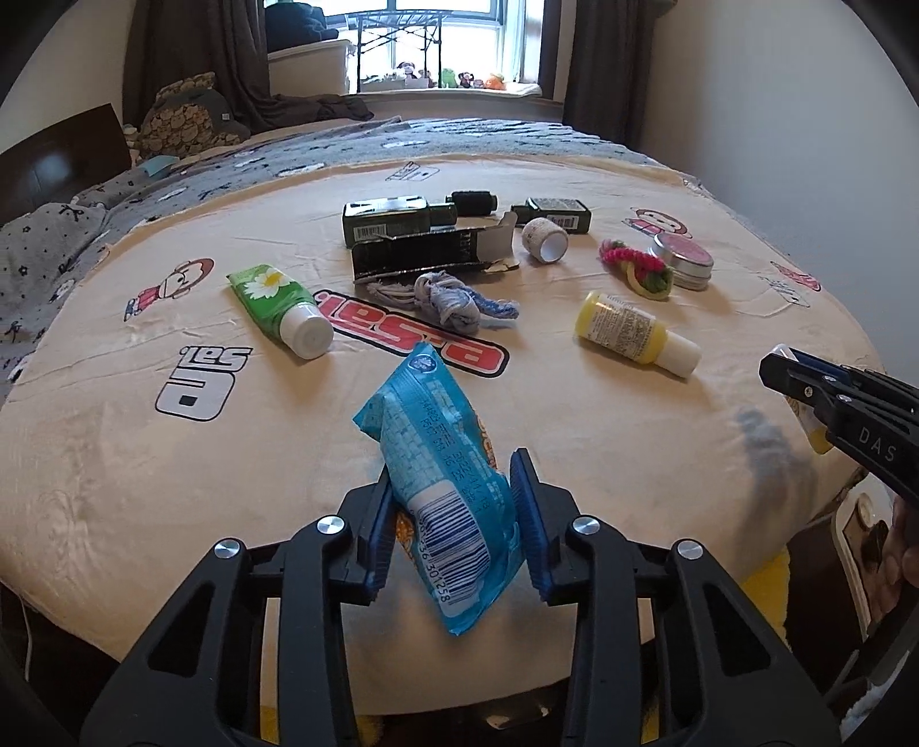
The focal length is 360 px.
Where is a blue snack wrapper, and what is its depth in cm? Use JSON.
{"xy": [467, 553], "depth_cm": 8.2}
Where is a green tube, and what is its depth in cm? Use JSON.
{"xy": [282, 307], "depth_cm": 20.6}
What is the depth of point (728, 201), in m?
1.066
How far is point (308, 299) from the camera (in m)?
0.211
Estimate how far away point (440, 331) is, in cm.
21.8
